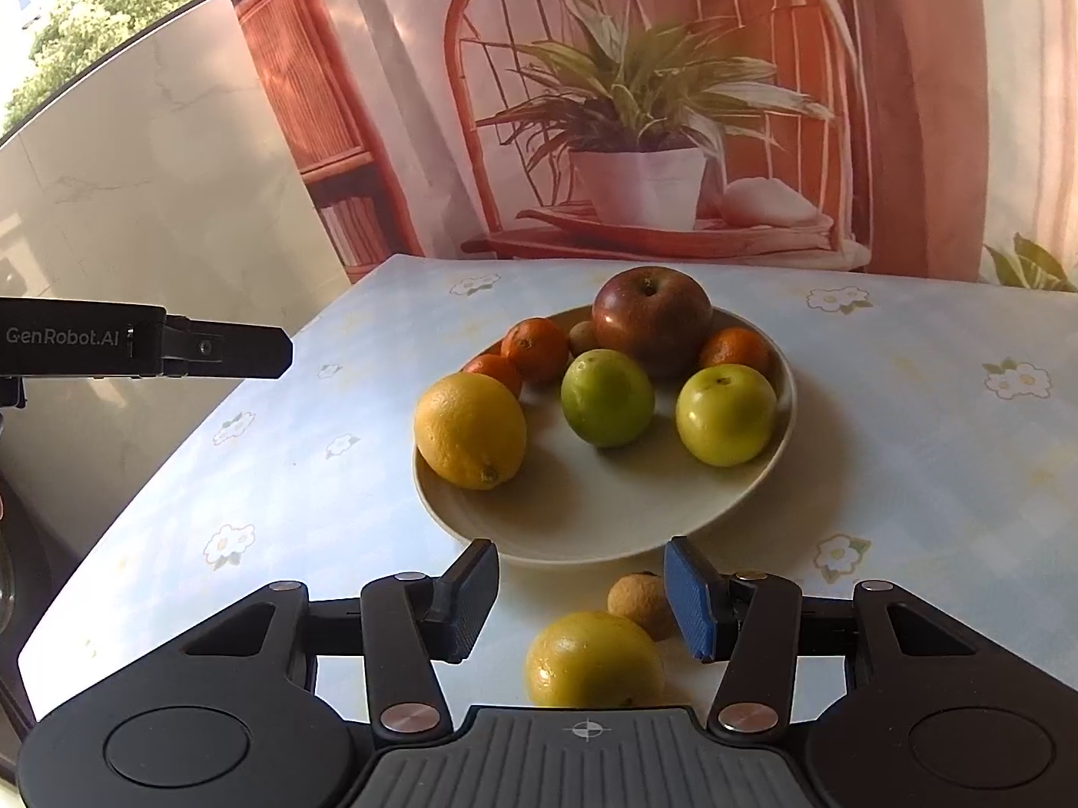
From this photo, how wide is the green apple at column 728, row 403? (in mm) Close to 45 millimetres.
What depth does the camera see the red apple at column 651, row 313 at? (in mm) It's roughly 287 millimetres from the lens.
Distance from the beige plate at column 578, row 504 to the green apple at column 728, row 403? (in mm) Best guess: 85 millimetres.
